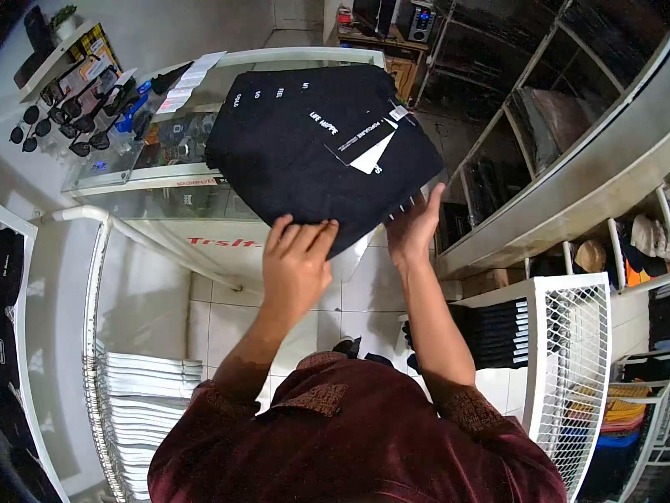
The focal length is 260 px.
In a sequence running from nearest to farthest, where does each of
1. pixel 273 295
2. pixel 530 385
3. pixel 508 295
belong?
pixel 273 295, pixel 530 385, pixel 508 295

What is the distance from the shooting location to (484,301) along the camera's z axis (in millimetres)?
631

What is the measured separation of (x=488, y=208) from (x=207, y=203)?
1.11m

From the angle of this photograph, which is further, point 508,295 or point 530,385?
point 508,295

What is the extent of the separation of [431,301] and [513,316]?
1.512 ft

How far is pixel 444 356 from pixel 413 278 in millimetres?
131

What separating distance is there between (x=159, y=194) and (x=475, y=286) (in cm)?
157.6

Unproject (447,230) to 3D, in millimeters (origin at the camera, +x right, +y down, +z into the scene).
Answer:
(691, -128, 1477)

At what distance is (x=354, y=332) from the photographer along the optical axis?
142.8 centimetres

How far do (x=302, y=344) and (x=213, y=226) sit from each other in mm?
855

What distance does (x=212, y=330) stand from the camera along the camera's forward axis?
1.34 m

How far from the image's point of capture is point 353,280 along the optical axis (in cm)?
149.0

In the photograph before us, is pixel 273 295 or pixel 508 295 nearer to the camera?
pixel 273 295

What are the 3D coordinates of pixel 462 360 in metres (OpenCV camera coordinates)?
(0.195, 0.168, 0.337)

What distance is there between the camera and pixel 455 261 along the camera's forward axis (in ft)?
4.23

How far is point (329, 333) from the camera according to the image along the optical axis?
4.569 ft

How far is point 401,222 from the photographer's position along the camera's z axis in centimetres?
40.5

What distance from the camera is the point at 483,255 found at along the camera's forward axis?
1.07m

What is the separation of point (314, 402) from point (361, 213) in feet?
0.87

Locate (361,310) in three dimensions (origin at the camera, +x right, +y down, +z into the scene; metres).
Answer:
(0.156, 0.346, 1.471)

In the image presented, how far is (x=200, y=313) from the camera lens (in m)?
1.36

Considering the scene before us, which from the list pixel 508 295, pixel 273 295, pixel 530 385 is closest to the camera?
pixel 273 295
